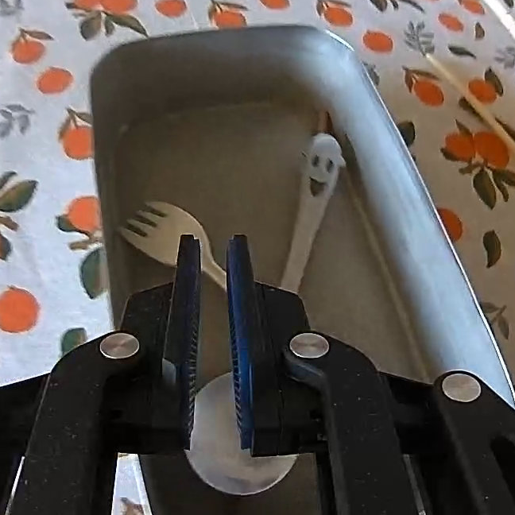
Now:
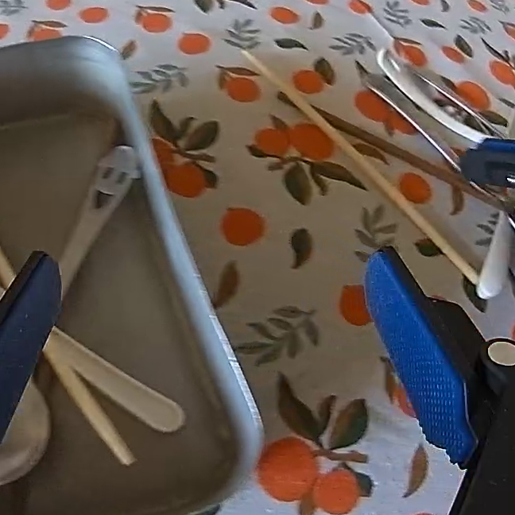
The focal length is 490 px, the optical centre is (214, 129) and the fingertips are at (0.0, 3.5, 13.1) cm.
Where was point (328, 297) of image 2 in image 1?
out of view
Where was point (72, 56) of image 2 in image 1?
[292, 45]
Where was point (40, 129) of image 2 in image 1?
[241, 116]
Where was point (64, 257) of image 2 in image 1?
[293, 244]
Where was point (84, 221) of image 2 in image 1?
[305, 208]
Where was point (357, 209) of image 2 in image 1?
out of view
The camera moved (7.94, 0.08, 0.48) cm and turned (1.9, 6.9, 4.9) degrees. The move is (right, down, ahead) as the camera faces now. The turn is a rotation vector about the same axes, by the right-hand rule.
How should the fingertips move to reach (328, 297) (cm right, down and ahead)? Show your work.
Same point in image 1: out of view, so can't triangulate
Estimated depth ≈ 21.1 cm
Right of the camera ≈ 5.2 cm
Down from the camera ≈ 7.7 cm
From the fingertips = (right, down, depth) - fingertips = (5.2, 7.7, 21.1) - (0.0, 3.5, 13.1) = (5.2, 4.2, 8.0) cm
Between the fingers? no
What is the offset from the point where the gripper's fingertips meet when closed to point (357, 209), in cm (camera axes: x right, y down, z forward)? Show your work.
Same point in image 1: out of view, so can't triangulate
Estimated depth ≈ 24.4 cm
Right of the camera ≈ 7.4 cm
Down from the camera ≈ 4.2 cm
From the fingertips = (right, down, depth) - fingertips = (7.4, 4.2, 24.4) - (0.0, 3.5, 13.1) = (7.4, 0.7, 11.3) cm
Between the fingers? no
